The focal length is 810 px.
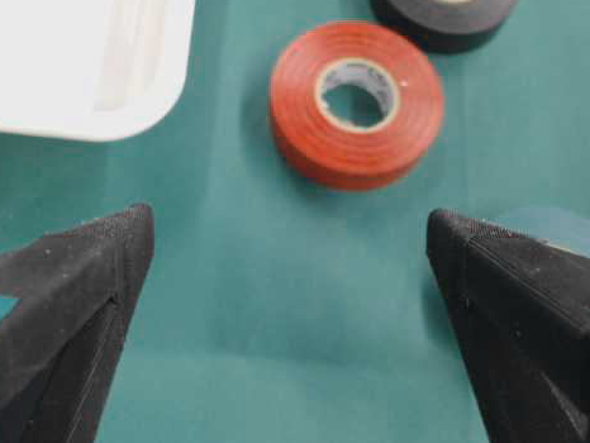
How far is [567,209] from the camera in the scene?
13.62 inches

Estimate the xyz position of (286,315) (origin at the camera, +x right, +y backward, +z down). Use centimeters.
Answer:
(-0.3, -31.2, 3.6)

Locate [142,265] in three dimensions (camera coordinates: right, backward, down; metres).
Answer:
(-0.029, -0.156, 0.008)

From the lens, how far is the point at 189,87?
0.34 metres

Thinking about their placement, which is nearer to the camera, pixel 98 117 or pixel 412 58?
pixel 98 117

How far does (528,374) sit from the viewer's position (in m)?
0.13

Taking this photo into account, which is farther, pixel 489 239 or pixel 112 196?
pixel 112 196

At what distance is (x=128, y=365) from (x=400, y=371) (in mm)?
102

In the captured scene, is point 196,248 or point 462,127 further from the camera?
point 462,127

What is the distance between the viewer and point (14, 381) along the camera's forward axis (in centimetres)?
9.6

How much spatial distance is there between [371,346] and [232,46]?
0.471ft

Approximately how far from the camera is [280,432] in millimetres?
296

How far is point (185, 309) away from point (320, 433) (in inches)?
2.68

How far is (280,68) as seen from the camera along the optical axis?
1.086 ft

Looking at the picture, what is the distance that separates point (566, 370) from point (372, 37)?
256mm

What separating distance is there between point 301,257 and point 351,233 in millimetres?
23

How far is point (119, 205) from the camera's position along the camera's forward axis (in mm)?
319

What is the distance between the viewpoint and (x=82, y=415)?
0.421 ft

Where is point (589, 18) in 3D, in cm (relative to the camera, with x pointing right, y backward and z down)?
(14.1, -38.6, -9.8)

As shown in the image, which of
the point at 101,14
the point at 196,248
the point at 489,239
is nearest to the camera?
the point at 489,239

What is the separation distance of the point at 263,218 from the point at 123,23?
0.11 metres

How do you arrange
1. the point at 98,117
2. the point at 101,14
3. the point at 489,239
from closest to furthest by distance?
the point at 489,239, the point at 98,117, the point at 101,14

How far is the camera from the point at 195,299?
1.014 ft
